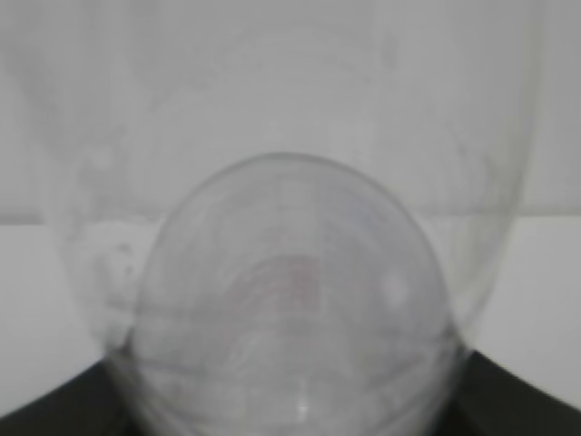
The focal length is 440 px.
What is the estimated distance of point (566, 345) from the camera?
30.0cm

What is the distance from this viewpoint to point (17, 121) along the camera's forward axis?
0.395m

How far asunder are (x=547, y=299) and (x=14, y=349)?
15.27 inches

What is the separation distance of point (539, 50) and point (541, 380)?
0.247m

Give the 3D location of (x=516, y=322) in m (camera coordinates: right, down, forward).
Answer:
(0.159, 0.086, 0.319)

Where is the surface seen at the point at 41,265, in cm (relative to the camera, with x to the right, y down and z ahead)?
(-21.7, 5.5, 38.8)

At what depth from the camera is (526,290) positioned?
0.344 metres

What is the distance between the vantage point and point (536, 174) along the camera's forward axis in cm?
42.1

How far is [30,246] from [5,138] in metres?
0.100

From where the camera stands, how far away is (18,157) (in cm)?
41.8

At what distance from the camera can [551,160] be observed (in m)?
0.411

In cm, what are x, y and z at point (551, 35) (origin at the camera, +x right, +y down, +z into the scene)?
(20.1, -12.9, 34.9)

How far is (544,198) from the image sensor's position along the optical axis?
0.437m

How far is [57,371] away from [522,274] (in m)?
0.348

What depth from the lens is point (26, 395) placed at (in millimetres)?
283

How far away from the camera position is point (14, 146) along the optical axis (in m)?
0.411
